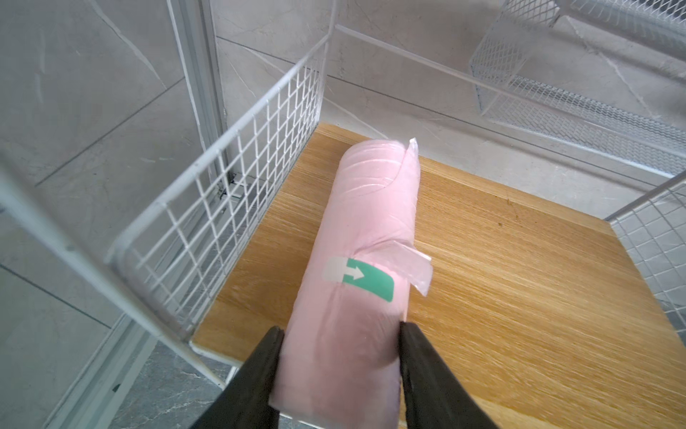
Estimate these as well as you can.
Of the pink roll at column 363, row 238 and the surface at column 547, row 63, the camera is closer to the pink roll at column 363, row 238.
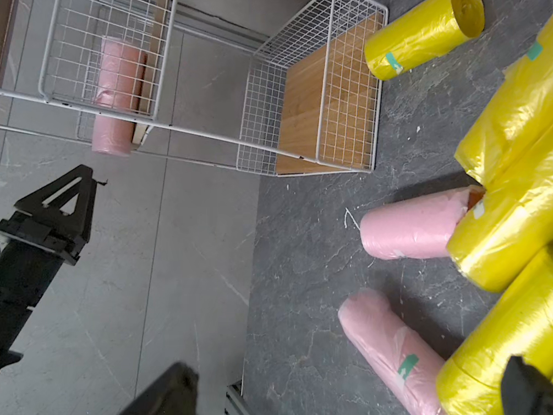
Of the surface at column 182, row 373 and the surface at column 454, row 282, the camera is closer to the surface at column 182, row 373.
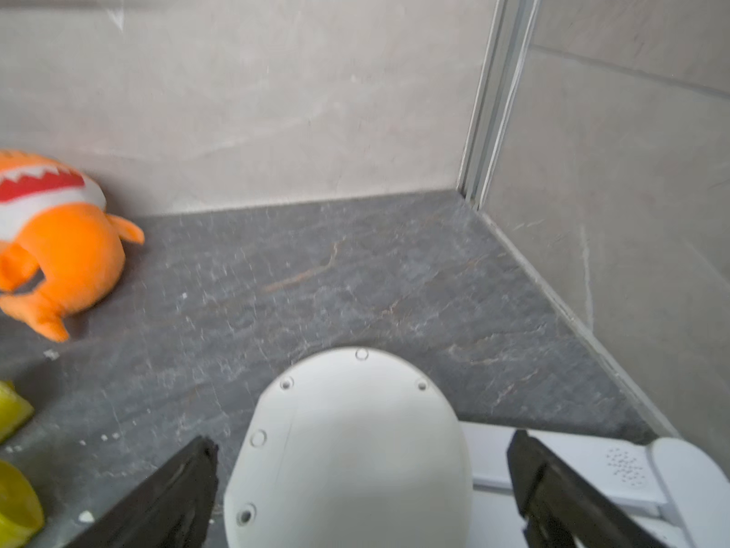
Of the surface at column 453, row 504 and the surface at column 146, row 57, the camera is closer to the surface at column 453, row 504.
